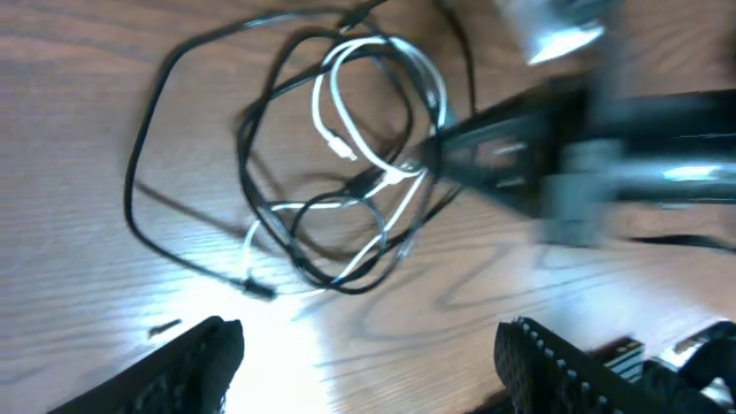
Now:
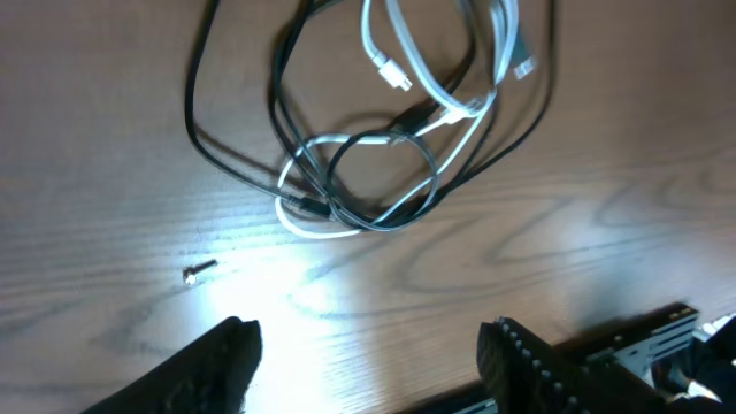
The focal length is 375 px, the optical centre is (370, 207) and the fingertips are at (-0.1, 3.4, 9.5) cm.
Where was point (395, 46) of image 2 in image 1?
[340, 126]
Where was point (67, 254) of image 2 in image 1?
[35, 321]
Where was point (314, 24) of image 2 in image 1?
[274, 105]
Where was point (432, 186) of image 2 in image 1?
[382, 243]
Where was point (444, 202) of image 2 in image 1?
[394, 255]
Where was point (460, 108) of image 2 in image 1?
[401, 171]
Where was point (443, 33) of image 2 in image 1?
[384, 111]
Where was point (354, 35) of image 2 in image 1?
[306, 115]
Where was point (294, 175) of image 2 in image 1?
[259, 237]
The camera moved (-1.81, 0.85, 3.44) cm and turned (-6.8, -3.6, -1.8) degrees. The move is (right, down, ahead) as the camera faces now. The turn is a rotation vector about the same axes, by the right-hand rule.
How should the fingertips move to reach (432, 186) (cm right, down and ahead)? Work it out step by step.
Match in image 1: (382, 243)
Lens distortion: small
With the camera's turn undone = (382, 243) rotated by (6.8, 3.6, 1.8) degrees = (405, 199)
Parallax in x = 405 - 432 = -27 px
Pixels from centre = 405 - 370 = 35 px
Depth = (focal length * move right - pixels from centre * move ahead) / parallax = (375 * (-1.81) - 35 * 3.44) / (-27) = (-678.75 - 120.4) / (-27) = -799.15 / (-27) = 29.6 cm
Right of the camera = (x - centre x) * depth / focal length = (432 - 370) * 29.6 / 375 = 4.9 cm
Down from the camera = (y - centre y) * depth / focal length = (186 - 207) * 29.6 / 375 = -1.7 cm
Offset = (right, down, depth) - fingertips = (4.9, -1.7, 29.6) - (-0.1, 3.4, 9.5) = (5.0, -5.1, 20.1) cm
Between the fingers? no
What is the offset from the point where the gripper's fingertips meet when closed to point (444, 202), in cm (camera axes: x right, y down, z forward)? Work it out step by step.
Match in image 1: (394, 255)
Lens distortion: small
With the camera's turn undone = (394, 255) rotated by (6.8, 3.6, 1.8) degrees = (417, 211)
Parallax in x = 417 - 444 = -27 px
Pixels from centre = 417 - 370 = 47 px
Depth = (focal length * move right - pixels from centre * move ahead) / parallax = (375 * (-1.81) - 47 * 3.44) / (-27) = (-678.75 - 161.68) / (-27) = -840.43 / (-27) = 31.1 cm
Right of the camera = (x - centre x) * depth / focal length = (444 - 370) * 31.1 / 375 = 6.1 cm
Down from the camera = (y - centre y) * depth / focal length = (202 - 207) * 31.1 / 375 = -0.4 cm
Offset = (right, down, depth) - fingertips = (6.1, -0.4, 31.1) - (-0.1, 3.4, 9.5) = (6.2, -3.8, 21.6) cm
Between the fingers? no
